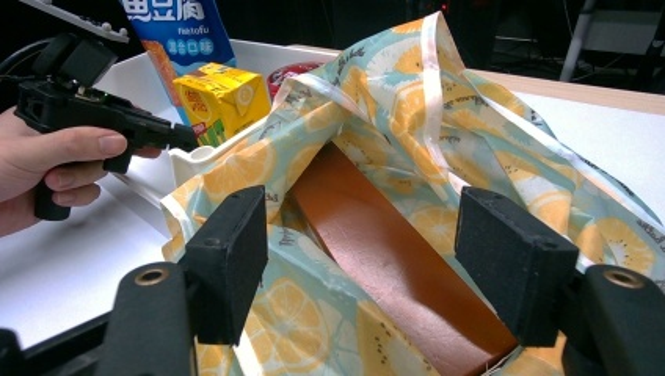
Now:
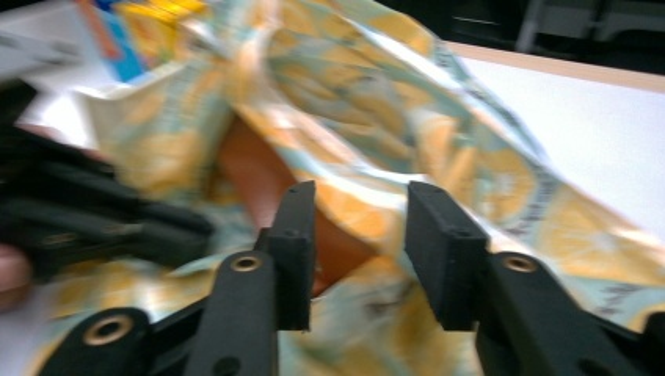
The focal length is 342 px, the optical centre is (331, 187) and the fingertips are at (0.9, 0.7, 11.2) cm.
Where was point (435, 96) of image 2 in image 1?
[542, 167]
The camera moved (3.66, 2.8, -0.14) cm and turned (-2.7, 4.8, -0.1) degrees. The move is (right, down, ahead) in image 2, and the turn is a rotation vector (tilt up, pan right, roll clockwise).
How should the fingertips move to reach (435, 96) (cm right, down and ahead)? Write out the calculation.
Match in image 1: (542, 167)
Lens distortion: small
Corrected for the turn = (542, 167) rotated by (2.7, -4.8, 0.1) degrees = (505, 152)
Parallax in x = 505 - 435 = 70 px
Pixels from centre = 505 - 331 = 174 px
Depth = (focal length * move right - pixels from centre * move ahead) / parallax = (342 * 3.66 - 174 * (-0.14)) / 70 = (1251.72 - (-24.36)) / 70 = 1276.08 / 70 = 18.2 cm
Right of the camera = (x - centre x) * depth / focal length = (435 - 331) * 18.2 / 342 = 5.5 cm
Down from the camera = (y - centre y) * depth / focal length = (96 - 187) * 18.2 / 342 = -4.8 cm
Offset = (right, down, depth) - fingertips = (5.5, -4.8, 18.2) - (0.9, 0.7, 11.2) = (4.6, -5.5, 7.0) cm
Between the fingers? no
